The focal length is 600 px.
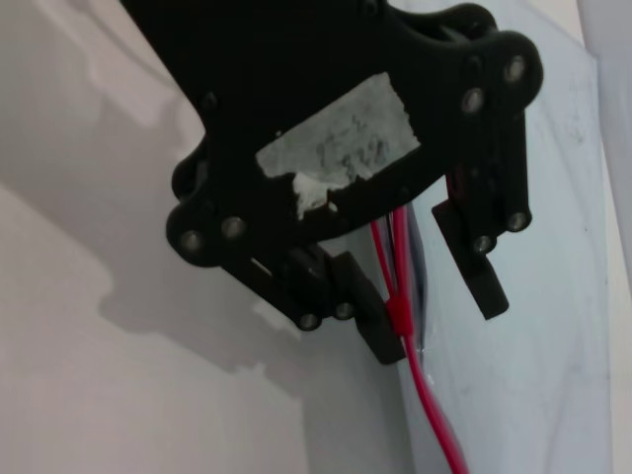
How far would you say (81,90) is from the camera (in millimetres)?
209

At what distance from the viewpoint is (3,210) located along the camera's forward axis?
18.9cm

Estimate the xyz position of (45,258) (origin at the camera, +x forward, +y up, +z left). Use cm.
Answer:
(19.4, -0.6, 8.9)

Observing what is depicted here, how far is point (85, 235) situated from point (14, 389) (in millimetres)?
52

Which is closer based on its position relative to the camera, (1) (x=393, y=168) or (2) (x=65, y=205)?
(1) (x=393, y=168)

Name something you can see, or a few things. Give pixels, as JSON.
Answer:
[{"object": "zipper", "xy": [434, 426]}]

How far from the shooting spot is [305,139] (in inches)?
4.87

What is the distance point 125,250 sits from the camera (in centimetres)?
20.7

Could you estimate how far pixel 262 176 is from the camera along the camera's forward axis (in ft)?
0.42

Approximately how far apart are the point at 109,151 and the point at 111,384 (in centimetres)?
8.0

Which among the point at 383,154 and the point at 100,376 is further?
the point at 100,376

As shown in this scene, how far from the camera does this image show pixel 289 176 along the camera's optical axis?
5.09 inches

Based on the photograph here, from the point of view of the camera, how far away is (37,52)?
0.20m

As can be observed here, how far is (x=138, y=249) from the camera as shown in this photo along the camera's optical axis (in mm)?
210

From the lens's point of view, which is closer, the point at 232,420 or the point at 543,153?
the point at 232,420

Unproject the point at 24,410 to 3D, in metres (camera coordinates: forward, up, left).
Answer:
(0.182, -0.052, 0.090)

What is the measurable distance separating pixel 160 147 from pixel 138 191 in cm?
1.9

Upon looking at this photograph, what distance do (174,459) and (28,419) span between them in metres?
0.05
